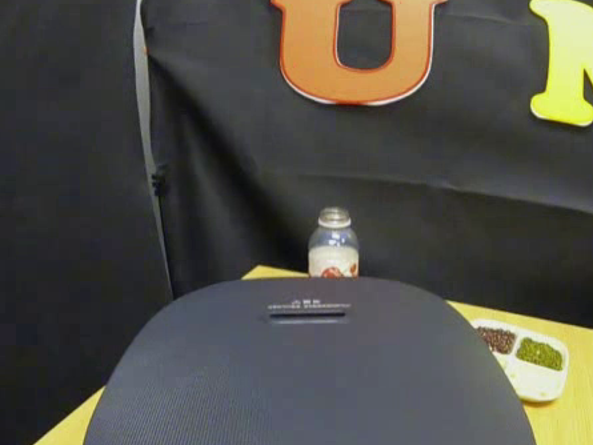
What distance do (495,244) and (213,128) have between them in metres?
0.593

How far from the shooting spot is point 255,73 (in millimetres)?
794

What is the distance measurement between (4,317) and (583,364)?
0.960m

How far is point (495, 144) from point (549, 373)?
440mm

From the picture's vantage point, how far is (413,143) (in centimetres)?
72.1

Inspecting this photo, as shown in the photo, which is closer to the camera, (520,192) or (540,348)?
(540,348)

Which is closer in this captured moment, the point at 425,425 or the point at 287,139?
the point at 425,425

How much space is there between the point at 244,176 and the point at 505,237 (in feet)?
1.678

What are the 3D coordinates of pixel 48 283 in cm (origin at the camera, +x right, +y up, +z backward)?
(-47.9, -10.3, -71.5)

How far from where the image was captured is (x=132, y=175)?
860 mm

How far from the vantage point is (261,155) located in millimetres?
819

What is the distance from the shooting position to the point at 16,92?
619mm

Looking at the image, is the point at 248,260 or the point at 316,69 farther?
the point at 248,260

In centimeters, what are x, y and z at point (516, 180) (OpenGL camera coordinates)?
(37.2, 10.0, -66.7)

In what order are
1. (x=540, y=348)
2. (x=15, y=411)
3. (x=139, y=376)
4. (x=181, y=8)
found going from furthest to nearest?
1. (x=181, y=8)
2. (x=15, y=411)
3. (x=540, y=348)
4. (x=139, y=376)

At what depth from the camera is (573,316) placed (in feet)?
2.147

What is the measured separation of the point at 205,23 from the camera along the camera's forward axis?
793 millimetres

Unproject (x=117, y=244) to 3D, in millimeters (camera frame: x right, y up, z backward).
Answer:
(-376, -36, -845)

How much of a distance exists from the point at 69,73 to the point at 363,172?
0.609 m

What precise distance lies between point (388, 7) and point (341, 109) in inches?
9.93

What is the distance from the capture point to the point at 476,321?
0.585 m

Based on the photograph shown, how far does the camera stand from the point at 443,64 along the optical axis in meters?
0.678

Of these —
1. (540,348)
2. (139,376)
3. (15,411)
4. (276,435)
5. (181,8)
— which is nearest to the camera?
(276,435)
